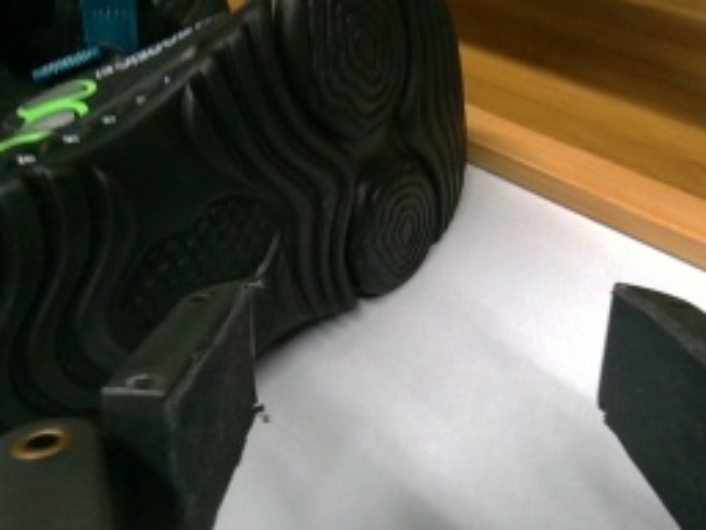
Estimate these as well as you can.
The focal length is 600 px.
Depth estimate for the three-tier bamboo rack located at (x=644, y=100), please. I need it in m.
0.237m
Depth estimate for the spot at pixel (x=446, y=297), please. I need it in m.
0.177m
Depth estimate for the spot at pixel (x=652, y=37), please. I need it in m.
0.273m
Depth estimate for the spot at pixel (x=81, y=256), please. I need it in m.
0.110m
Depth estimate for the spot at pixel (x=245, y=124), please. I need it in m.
0.125m
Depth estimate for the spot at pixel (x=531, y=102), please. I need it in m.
0.239m
